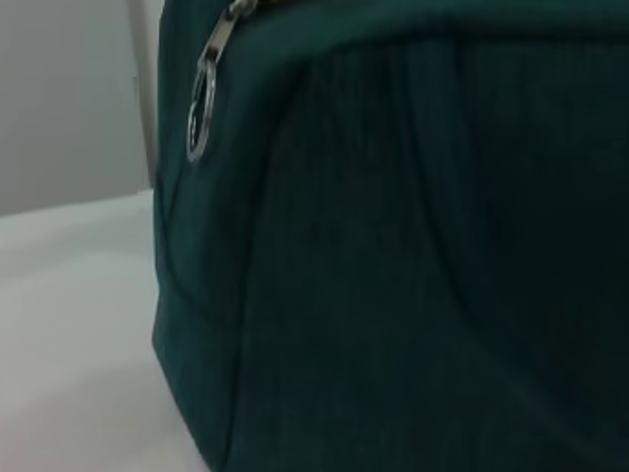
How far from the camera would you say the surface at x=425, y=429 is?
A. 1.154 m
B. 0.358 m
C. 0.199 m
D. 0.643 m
B
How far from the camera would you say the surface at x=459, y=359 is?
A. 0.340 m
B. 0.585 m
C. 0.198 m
A
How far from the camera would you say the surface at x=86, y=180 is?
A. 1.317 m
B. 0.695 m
A
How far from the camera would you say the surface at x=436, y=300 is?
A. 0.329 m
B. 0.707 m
A
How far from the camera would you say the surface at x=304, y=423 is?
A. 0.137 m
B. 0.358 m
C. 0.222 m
B
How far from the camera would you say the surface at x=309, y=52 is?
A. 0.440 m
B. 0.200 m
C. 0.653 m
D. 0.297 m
D
